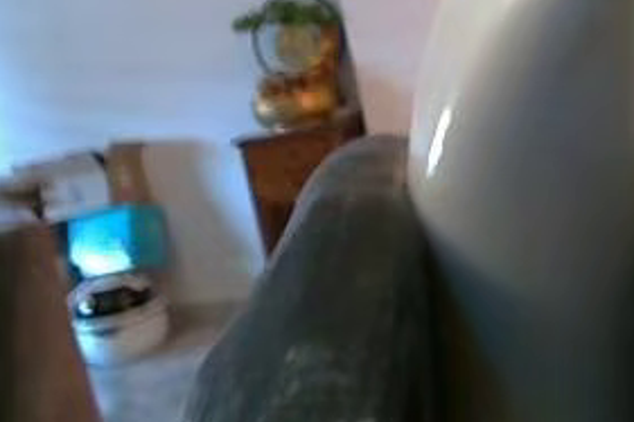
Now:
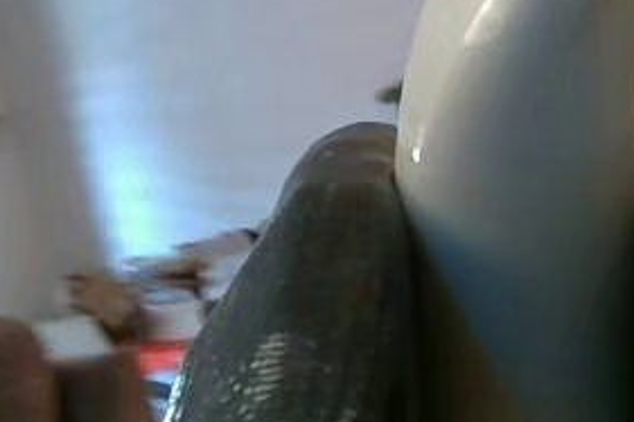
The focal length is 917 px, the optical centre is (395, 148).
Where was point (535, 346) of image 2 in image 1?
on the gripper
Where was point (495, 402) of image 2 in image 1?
on the gripper
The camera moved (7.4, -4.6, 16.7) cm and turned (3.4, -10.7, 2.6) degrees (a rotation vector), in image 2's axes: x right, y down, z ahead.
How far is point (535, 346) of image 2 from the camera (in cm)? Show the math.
Match in image 1: it moves with the camera, so can't triangulate
Depth by eye ~ 7.6 cm
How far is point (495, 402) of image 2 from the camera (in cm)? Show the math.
Match in image 1: it moves with the camera, so can't triangulate
Depth by eye ~ 7.9 cm
